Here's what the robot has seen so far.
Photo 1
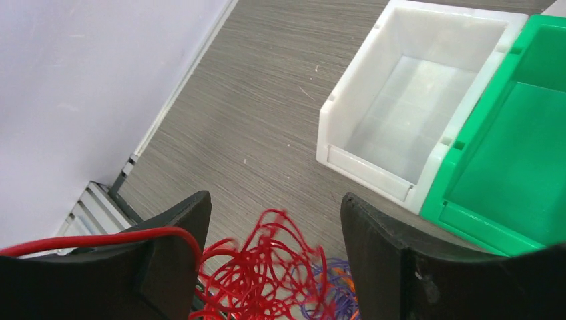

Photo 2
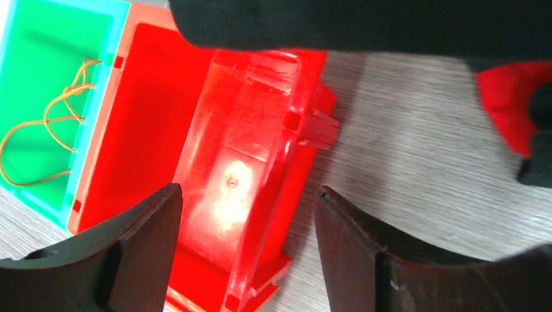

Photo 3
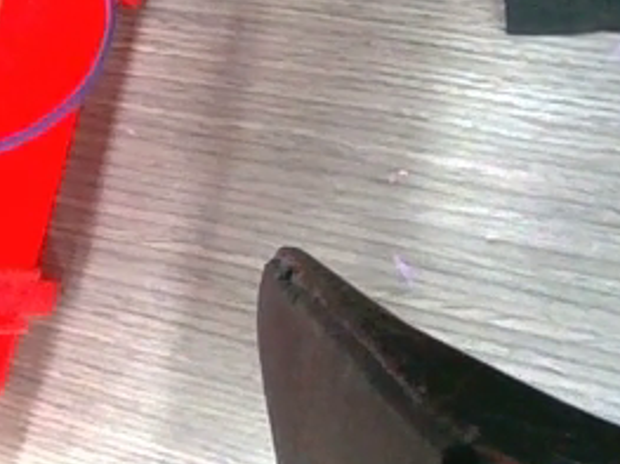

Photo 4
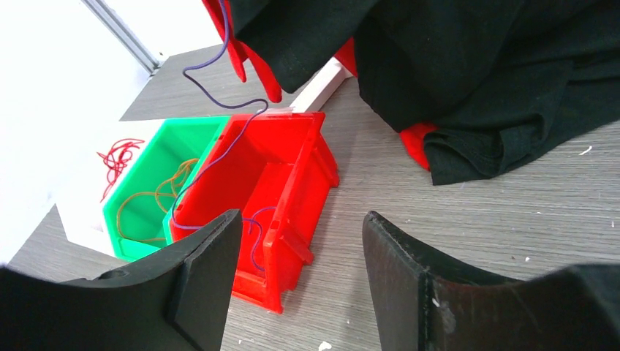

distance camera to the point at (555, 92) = 26.2 centimetres.
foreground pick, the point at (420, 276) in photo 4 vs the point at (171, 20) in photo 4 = The point at (420, 276) in photo 4.
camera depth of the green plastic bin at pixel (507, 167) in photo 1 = 26.6 centimetres.
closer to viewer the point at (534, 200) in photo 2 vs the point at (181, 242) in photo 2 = The point at (534, 200) in photo 2.
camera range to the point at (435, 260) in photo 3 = 26.4 centimetres.
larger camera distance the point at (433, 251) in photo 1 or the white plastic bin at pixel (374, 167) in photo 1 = The white plastic bin at pixel (374, 167) in photo 1.
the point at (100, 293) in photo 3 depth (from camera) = 27.9 centimetres.
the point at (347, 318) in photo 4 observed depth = 26.3 centimetres.
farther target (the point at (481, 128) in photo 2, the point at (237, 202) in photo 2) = The point at (237, 202) in photo 2.
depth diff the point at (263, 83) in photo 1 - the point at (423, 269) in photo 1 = 38.2 centimetres.
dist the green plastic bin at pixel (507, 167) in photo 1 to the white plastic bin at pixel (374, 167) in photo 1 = 12.1 centimetres.
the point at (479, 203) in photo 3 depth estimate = 26.3 centimetres.
